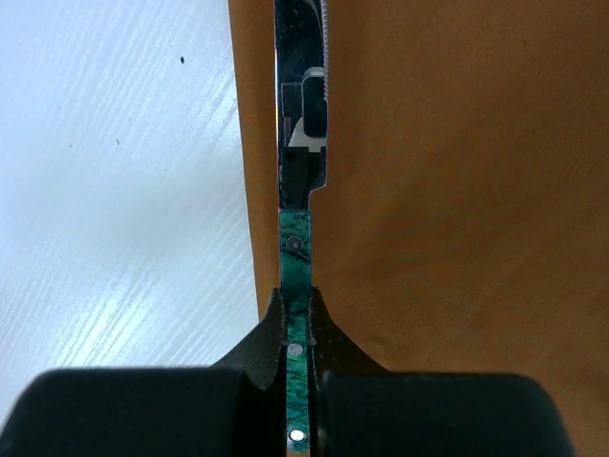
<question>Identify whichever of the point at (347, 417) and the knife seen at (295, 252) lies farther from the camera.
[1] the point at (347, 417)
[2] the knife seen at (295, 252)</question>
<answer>[2] the knife seen at (295, 252)</answer>
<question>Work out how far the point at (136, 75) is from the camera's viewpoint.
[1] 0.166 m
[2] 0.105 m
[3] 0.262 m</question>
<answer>[1] 0.166 m</answer>
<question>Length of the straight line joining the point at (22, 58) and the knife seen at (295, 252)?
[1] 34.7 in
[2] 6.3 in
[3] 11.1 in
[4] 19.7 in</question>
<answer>[2] 6.3 in</answer>
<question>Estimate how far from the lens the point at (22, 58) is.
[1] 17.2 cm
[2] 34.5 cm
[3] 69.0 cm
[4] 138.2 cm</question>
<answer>[1] 17.2 cm</answer>
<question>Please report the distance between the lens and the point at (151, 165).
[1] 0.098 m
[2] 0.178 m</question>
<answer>[2] 0.178 m</answer>
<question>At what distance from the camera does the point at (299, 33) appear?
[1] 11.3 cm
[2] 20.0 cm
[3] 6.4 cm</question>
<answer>[1] 11.3 cm</answer>
